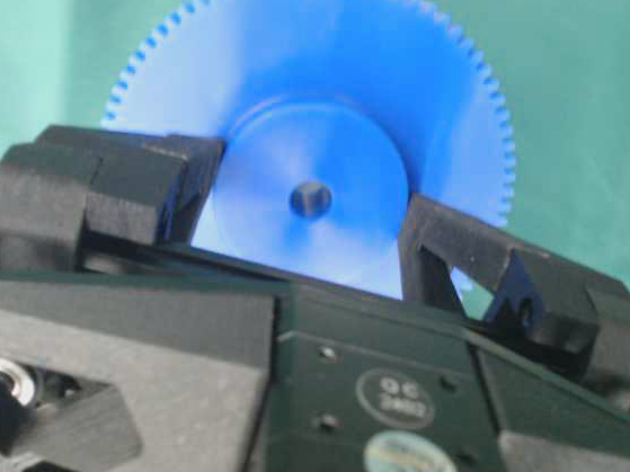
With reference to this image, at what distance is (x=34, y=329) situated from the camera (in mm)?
90

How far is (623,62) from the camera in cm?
30.6

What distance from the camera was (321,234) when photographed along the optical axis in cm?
17.7

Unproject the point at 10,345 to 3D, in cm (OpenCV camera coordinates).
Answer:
(-3.7, 1.3, 9.0)

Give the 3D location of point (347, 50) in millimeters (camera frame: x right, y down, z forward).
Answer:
(8, -44, 172)

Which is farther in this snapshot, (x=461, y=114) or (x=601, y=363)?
(x=461, y=114)

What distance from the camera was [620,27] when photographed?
303mm

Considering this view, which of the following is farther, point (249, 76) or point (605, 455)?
point (249, 76)

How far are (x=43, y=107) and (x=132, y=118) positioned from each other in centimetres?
11.8

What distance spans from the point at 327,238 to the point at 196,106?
0.144 ft

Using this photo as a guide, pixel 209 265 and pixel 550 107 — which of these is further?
pixel 550 107

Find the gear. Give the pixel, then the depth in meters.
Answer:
(316, 140), 0.172 meters

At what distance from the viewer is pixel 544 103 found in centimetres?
30.5

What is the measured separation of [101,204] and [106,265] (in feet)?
0.034

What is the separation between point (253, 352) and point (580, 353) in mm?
62

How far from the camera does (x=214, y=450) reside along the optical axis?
0.089 m

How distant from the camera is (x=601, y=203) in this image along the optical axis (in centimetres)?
31.9

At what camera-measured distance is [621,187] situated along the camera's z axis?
0.319 meters
